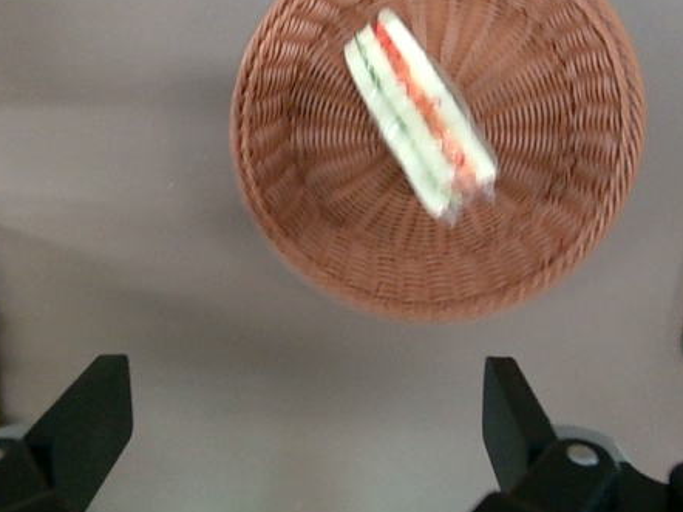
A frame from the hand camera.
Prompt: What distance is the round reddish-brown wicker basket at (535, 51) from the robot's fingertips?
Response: Approximately 34.8 centimeters.

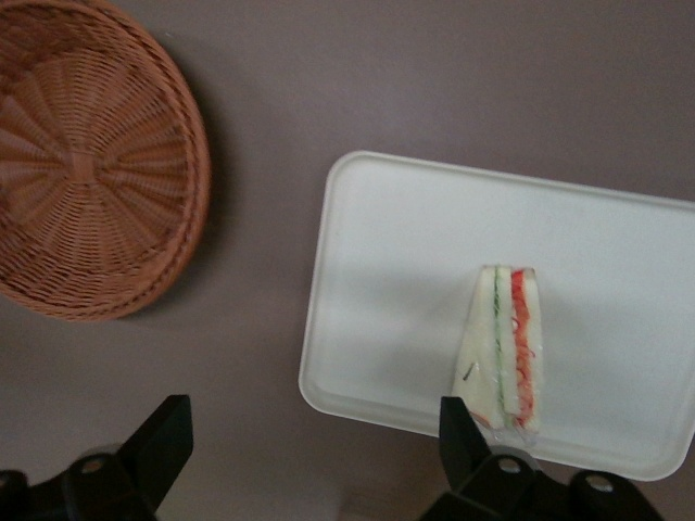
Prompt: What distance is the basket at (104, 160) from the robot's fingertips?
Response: Approximately 37.3 centimeters.

